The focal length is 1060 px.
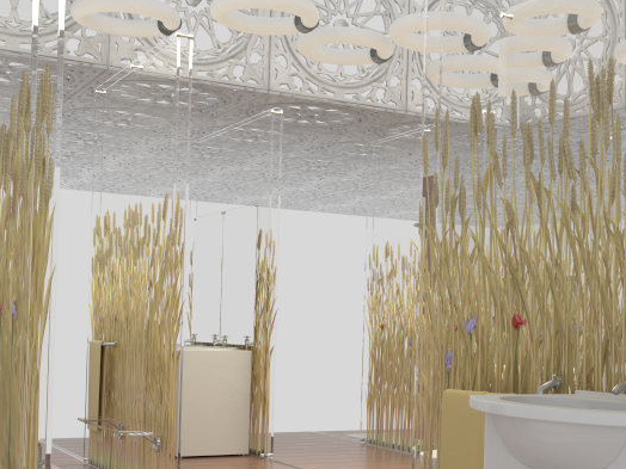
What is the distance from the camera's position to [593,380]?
2693 millimetres

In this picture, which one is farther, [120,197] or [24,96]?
[120,197]

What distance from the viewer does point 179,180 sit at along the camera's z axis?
6104 millimetres

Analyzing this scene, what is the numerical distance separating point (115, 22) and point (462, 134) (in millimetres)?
4845

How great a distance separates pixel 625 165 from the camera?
265cm

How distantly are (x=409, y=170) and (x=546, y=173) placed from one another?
5.70 metres

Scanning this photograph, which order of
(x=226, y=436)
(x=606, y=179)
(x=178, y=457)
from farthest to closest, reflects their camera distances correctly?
(x=226, y=436) → (x=178, y=457) → (x=606, y=179)

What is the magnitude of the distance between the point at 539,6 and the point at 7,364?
1865mm

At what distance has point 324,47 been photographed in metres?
8.15

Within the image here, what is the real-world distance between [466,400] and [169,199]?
131 inches

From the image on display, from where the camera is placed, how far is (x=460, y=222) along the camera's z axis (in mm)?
3324

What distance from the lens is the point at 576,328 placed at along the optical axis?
2.77m

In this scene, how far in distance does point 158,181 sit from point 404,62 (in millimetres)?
3375

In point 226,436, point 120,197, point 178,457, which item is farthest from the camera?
point 226,436

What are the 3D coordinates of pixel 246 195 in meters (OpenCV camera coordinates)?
(-0.51, -0.30, 8.39)

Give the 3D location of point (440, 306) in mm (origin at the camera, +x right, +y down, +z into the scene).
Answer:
(410, 231, 3398)

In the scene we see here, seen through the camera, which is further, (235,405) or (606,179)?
(235,405)

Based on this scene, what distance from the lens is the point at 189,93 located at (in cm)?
605

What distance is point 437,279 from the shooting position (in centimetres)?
342

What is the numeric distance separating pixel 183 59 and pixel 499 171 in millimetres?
3369

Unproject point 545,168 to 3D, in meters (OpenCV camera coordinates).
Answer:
(0.65, -0.19, 2.95)

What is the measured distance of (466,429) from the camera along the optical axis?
3.00 meters

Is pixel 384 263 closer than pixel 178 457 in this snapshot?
No
